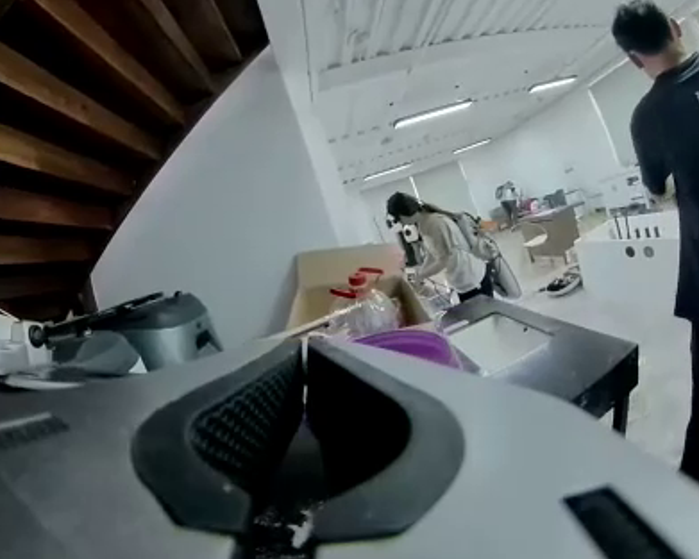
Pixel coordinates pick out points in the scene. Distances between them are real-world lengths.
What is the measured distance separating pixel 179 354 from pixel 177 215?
87.6 cm

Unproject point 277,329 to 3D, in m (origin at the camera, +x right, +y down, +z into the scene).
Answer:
(-0.427, 0.316, 1.651)

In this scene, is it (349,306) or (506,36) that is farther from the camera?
(506,36)

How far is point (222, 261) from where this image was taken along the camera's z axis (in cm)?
152.6

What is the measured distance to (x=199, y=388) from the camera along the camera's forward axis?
68mm

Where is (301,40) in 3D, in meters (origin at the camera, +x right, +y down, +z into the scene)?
(-0.254, -1.449, 1.217)

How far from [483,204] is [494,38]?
302.0 cm

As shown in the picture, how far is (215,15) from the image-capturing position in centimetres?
80.4

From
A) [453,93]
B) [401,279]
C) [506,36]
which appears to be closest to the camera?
[401,279]

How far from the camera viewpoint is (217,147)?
138.7cm

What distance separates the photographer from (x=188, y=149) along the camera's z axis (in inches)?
53.32

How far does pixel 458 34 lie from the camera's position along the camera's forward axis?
1.92 meters

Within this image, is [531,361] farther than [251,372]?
Yes

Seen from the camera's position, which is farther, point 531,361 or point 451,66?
point 451,66

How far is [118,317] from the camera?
94.0cm

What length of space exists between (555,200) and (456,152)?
192.9 centimetres

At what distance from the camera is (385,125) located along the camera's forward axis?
372.1 centimetres

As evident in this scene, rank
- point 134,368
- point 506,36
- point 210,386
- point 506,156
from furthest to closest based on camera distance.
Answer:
point 506,156 → point 506,36 → point 134,368 → point 210,386

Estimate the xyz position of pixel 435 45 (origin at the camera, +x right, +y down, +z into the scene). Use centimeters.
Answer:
(95.0, -220.0, 199.6)

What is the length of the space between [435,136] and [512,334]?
14.704ft

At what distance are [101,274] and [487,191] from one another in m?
5.58

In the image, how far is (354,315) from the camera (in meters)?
0.98

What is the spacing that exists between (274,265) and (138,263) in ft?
2.99
